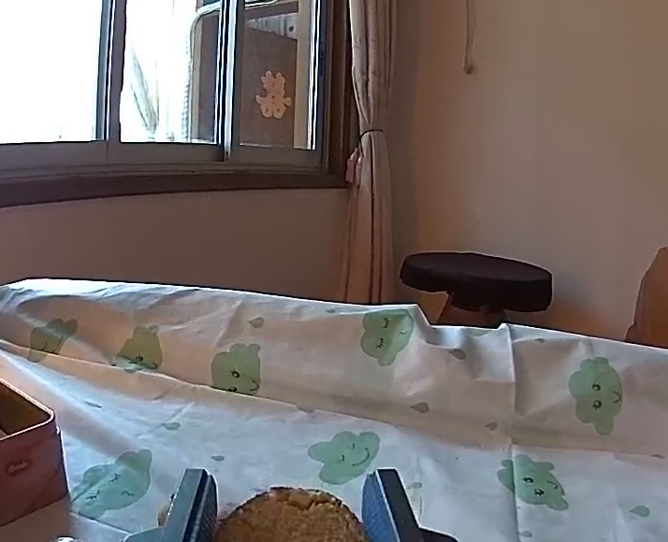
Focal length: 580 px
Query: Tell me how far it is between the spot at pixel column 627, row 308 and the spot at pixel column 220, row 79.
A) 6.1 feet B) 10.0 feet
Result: A)
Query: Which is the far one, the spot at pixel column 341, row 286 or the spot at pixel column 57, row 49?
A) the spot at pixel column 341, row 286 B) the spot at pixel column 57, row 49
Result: A)
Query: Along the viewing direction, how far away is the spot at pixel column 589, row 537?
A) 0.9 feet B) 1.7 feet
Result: A)
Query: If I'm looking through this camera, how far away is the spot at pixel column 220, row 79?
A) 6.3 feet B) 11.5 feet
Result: A)
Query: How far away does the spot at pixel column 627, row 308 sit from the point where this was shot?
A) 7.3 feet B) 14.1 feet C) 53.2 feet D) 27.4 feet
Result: A)
